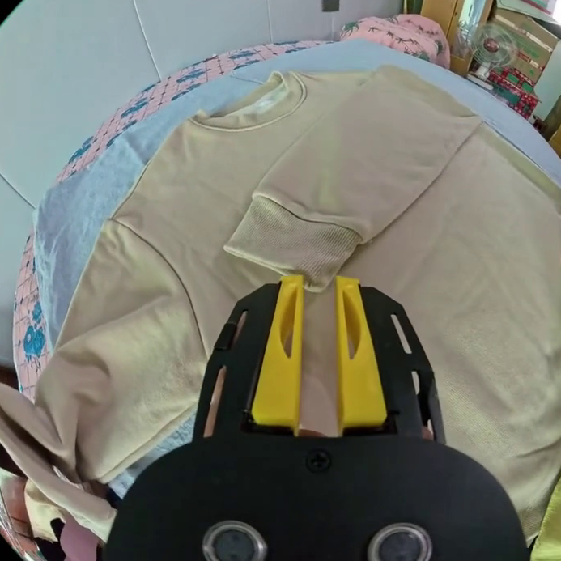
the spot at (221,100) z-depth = 41.8 cm
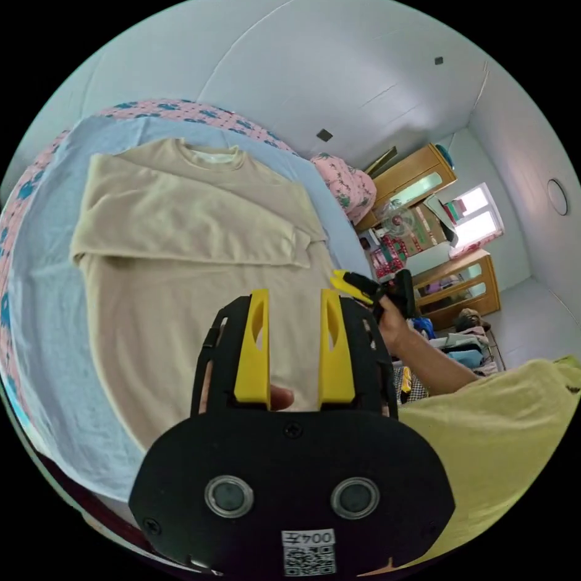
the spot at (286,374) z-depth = 34.0 cm
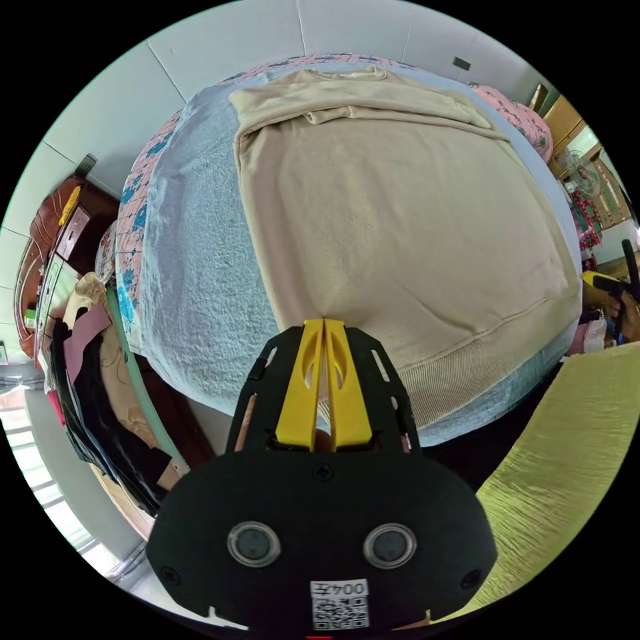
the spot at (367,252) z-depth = 20.8 cm
